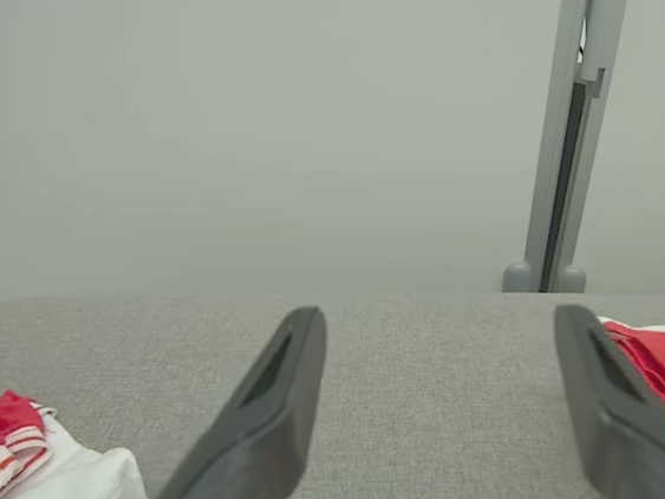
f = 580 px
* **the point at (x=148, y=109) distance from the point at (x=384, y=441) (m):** 0.568
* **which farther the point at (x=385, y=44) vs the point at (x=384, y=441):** point at (x=385, y=44)
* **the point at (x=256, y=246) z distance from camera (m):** 0.811
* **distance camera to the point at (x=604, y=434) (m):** 0.073
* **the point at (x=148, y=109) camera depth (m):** 0.745
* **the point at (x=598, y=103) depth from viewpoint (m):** 0.673
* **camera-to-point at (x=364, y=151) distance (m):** 0.739
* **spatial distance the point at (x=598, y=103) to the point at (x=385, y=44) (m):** 0.267
